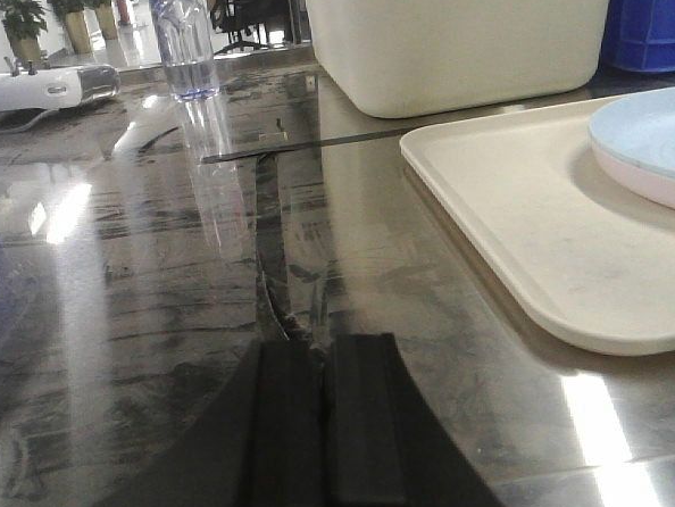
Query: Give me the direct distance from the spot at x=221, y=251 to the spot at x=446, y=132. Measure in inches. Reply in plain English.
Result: The segment joining the spot at x=221, y=251 and the spot at x=446, y=132 has a length of 8.1 inches.
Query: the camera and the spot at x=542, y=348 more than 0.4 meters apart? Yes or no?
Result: No
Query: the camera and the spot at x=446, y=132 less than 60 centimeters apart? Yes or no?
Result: Yes
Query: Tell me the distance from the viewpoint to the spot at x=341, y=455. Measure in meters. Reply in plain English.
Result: Along the camera's viewing axis, the spot at x=341, y=455 is 0.079 meters out.
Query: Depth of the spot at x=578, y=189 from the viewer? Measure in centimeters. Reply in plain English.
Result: The spot at x=578, y=189 has a depth from the camera of 33.3 centimeters.
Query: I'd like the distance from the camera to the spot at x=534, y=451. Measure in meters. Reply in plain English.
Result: Looking through the camera, the spot at x=534, y=451 is about 0.181 meters away.
